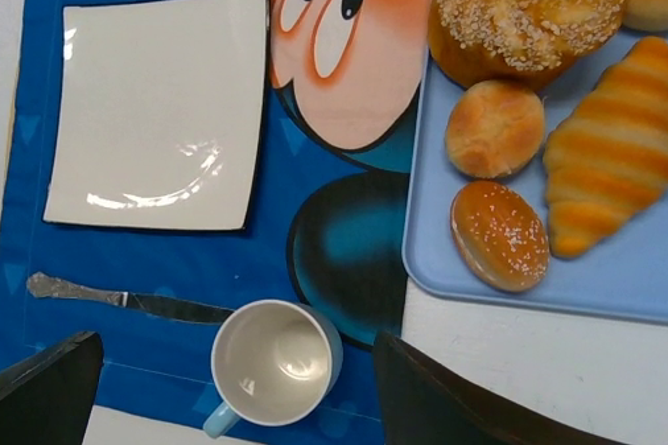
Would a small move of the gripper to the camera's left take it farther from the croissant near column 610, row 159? Yes
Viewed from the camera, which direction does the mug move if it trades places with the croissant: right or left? Right
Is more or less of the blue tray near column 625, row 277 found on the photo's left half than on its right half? Less
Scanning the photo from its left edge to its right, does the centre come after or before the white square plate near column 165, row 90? After
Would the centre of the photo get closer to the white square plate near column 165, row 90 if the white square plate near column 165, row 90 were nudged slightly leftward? No
